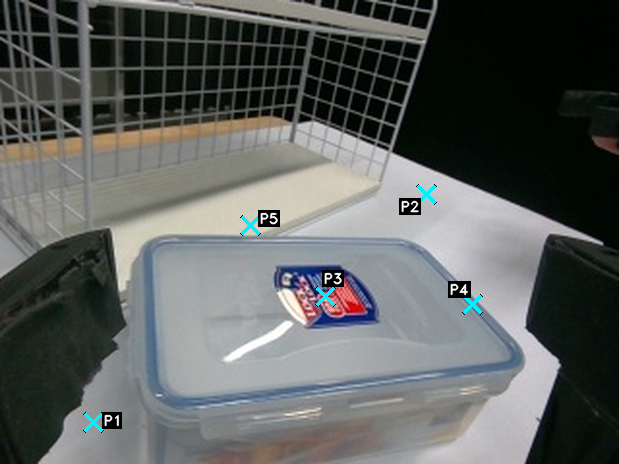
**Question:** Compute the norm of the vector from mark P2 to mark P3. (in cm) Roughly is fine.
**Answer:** About 41cm.

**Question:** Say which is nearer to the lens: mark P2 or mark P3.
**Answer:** Mark P3.

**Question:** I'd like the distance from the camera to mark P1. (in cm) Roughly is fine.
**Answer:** About 21cm.

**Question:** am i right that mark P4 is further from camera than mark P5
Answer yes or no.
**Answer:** No.

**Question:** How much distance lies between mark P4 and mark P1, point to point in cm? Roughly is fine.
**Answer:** About 22cm.

